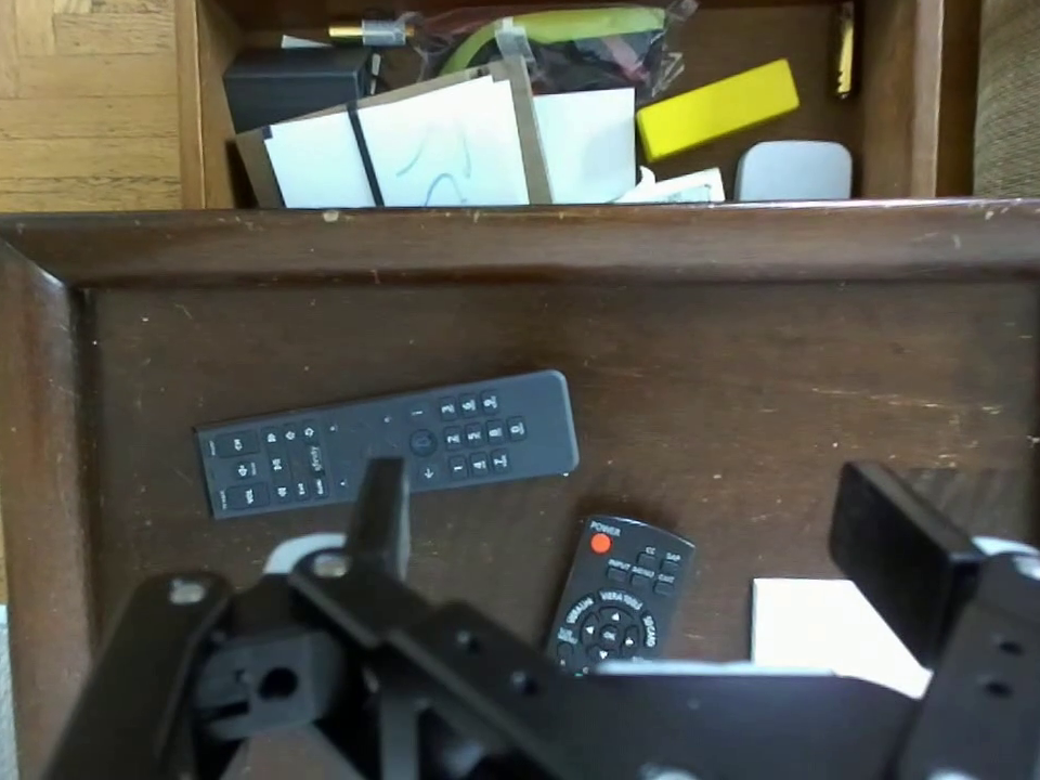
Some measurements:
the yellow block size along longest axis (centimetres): 8
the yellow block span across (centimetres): 3
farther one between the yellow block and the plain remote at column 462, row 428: yellow block
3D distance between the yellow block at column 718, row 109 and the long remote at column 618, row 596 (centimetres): 27
